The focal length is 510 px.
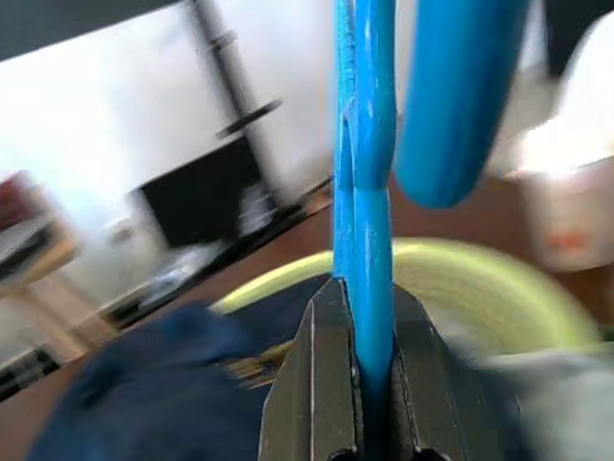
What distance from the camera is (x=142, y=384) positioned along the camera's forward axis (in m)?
0.309

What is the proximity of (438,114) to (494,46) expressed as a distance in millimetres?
12

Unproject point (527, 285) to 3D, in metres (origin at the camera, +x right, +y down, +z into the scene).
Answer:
(0.137, 0.034, 0.310)

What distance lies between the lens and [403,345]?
0.256 feet

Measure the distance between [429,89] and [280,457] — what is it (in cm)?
5.5

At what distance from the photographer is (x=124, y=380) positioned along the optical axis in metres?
0.330

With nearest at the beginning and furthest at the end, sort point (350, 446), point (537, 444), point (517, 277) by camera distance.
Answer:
point (350, 446) < point (537, 444) < point (517, 277)

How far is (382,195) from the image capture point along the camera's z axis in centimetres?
8.1

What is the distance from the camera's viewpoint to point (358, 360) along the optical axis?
0.256 feet

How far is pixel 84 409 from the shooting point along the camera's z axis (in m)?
0.308

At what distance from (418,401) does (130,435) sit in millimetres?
218

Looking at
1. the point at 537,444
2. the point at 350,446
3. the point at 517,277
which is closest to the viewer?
the point at 350,446

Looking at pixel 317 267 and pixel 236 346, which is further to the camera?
pixel 317 267

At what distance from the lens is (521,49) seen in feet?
0.236

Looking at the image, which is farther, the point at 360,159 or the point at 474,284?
the point at 474,284

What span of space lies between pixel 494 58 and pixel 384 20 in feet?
0.068

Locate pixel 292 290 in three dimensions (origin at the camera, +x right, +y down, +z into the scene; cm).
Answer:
(-1.0, 4.4, 37.3)

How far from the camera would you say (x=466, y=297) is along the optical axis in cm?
34.7

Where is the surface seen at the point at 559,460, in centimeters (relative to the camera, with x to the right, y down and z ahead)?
(11.2, 10.2, 22.1)

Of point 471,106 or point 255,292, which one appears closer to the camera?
point 471,106

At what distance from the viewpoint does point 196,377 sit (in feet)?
0.957

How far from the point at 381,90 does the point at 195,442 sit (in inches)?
7.95

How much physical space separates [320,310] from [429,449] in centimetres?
3.0
